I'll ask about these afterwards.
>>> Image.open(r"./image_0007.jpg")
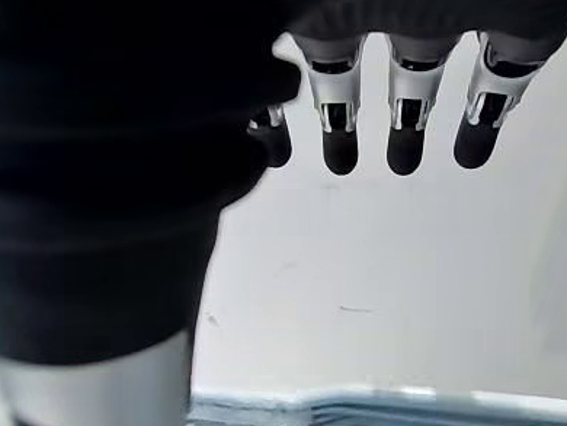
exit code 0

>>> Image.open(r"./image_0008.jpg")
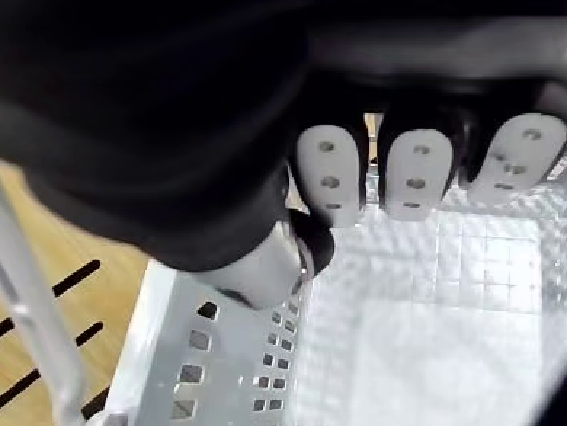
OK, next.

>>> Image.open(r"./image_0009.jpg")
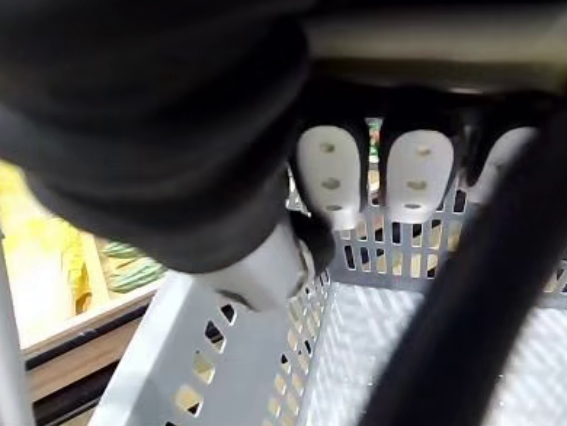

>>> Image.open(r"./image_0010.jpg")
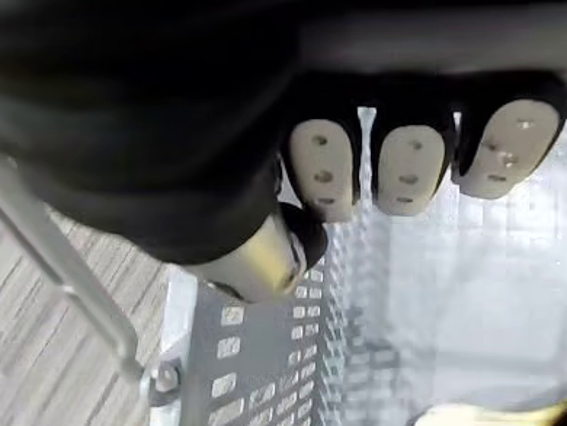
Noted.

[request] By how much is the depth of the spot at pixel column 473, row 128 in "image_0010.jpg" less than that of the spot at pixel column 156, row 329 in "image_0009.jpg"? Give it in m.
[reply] 0.090 metres
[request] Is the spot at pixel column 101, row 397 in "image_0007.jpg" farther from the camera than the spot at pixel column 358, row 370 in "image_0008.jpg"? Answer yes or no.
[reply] No
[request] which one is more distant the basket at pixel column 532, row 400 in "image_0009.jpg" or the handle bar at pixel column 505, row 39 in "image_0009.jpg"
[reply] The basket
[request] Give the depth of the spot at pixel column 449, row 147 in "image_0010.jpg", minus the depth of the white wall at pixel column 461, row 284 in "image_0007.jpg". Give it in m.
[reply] -0.491 metres
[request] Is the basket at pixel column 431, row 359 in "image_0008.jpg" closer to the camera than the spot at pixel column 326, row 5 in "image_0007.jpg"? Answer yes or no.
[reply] No
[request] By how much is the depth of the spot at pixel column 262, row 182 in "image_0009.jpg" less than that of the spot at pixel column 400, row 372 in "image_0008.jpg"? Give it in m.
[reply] 0.247 metres
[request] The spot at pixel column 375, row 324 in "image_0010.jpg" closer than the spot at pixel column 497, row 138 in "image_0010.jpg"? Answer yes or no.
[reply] No
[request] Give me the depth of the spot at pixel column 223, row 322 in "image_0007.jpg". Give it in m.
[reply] 0.640 metres
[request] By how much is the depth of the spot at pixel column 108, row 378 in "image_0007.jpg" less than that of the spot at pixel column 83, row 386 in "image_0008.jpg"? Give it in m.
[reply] 0.060 metres
